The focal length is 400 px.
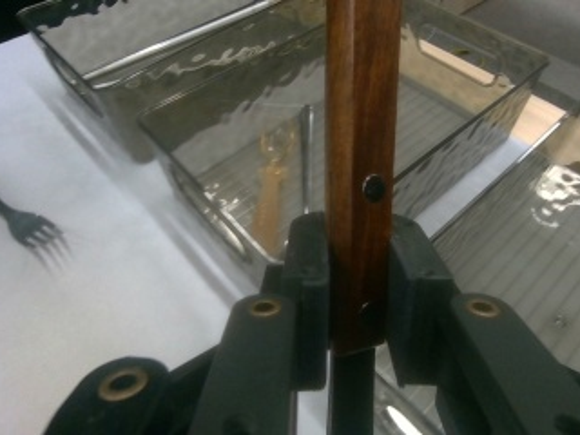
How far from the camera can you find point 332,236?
0.276 ft

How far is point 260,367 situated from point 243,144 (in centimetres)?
30.3

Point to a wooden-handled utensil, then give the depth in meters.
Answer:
[363,136], 0.077 meters

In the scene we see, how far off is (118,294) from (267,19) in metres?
0.251

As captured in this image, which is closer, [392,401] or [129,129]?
[392,401]

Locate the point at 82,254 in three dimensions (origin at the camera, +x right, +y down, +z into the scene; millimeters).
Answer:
(-149, 27, 294)

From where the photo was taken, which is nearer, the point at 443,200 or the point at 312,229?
the point at 312,229

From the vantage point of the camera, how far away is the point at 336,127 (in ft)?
0.259

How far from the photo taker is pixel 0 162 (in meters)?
0.353

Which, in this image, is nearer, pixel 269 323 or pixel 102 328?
pixel 269 323

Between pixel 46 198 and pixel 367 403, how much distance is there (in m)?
0.327

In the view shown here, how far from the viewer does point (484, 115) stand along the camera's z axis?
0.250 m

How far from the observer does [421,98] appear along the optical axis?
0.370 m

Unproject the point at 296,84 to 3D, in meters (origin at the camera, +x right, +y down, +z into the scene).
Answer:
(0.006, -0.115, 0.340)

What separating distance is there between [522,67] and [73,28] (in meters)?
0.399

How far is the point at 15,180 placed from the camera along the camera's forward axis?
0.340m

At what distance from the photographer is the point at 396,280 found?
0.078 meters

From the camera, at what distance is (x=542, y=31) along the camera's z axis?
1.616 m
